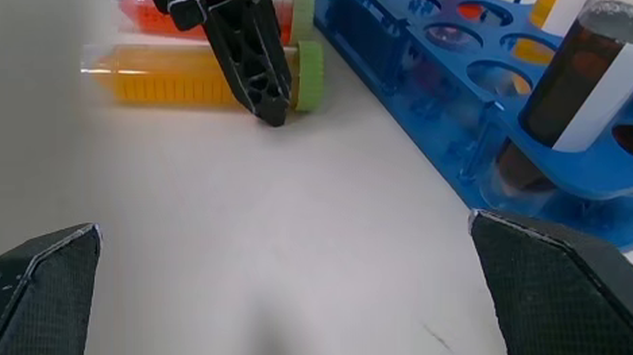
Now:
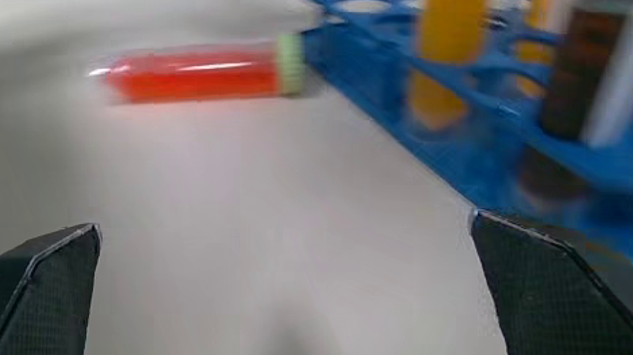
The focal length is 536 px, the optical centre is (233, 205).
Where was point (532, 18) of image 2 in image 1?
[537, 15]
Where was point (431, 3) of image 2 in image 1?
out of view
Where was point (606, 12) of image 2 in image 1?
[607, 36]
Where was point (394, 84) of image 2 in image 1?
[397, 59]
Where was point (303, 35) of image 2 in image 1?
out of view
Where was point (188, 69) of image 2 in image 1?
hidden
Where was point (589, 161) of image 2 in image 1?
[560, 165]
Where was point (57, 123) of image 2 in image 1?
[62, 46]
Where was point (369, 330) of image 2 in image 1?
[340, 288]
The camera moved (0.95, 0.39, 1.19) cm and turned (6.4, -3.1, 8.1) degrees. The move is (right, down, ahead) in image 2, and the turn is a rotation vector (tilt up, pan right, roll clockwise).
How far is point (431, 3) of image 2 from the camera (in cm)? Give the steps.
In image 1: out of view, so can't triangulate
Estimated depth ≈ 22.8 cm
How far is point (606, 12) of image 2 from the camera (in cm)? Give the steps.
In image 1: (607, 36)
Lens distortion: too large to triangulate
Estimated depth ≈ 15.6 cm
